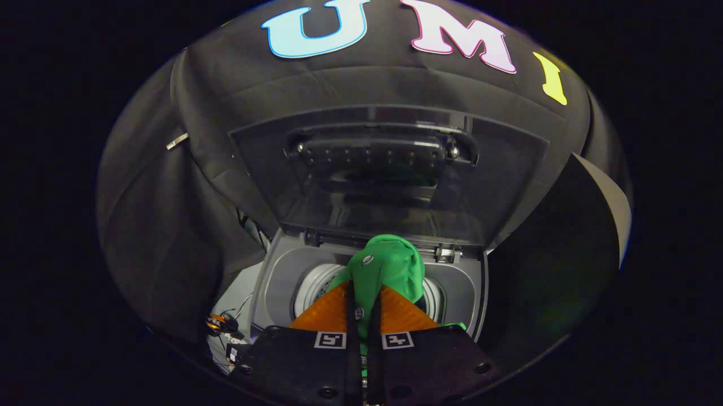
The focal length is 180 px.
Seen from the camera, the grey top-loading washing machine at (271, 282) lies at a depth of 27 centimetres.
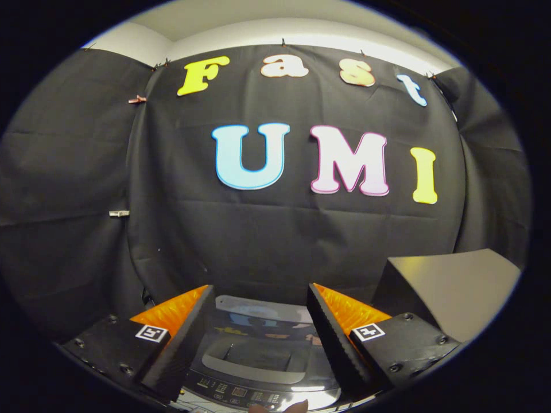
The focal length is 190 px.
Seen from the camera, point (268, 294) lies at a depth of 77 centimetres.
